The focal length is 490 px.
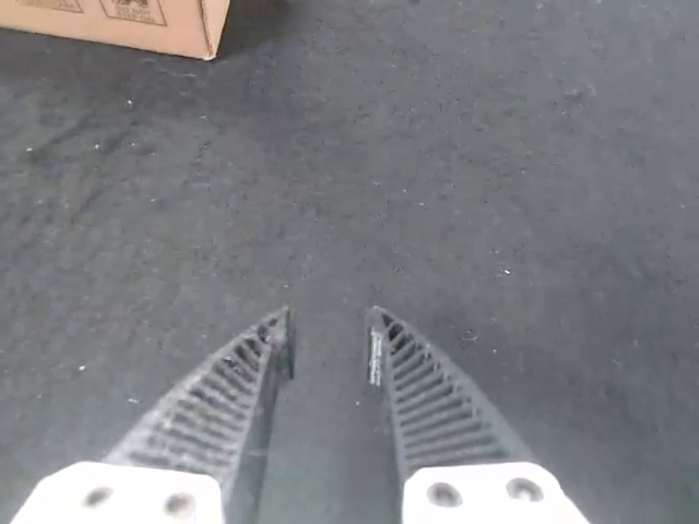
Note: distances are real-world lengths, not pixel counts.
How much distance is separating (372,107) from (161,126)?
8.4 cm

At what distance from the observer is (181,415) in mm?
90

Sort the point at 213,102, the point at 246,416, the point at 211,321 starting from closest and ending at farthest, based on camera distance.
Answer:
1. the point at 246,416
2. the point at 211,321
3. the point at 213,102

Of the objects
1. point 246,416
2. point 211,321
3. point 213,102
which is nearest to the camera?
point 246,416

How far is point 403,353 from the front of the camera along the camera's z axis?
10.9 cm

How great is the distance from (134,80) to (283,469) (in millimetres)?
157

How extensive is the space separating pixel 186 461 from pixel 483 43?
0.679 ft

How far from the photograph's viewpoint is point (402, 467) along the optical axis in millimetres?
83

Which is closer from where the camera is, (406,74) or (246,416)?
(246,416)

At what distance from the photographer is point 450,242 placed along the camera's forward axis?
0.610 ft

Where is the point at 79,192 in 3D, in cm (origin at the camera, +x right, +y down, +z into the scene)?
(-9.5, -2.3, 18.0)

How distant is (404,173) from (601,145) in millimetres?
85

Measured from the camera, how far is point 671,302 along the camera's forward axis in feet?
0.61

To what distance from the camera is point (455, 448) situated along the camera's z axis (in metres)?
0.09

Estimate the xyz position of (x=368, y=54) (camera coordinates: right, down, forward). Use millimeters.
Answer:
(11, -86, 212)

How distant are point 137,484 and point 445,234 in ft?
0.46

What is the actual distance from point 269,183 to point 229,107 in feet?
0.12

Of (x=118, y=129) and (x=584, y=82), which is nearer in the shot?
(x=118, y=129)

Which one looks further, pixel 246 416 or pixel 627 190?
pixel 627 190

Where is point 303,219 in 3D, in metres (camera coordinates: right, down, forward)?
(-0.015, -0.014, 0.184)

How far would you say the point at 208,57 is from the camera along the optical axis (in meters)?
0.20

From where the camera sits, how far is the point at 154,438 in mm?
85

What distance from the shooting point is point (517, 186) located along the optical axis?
0.645 feet
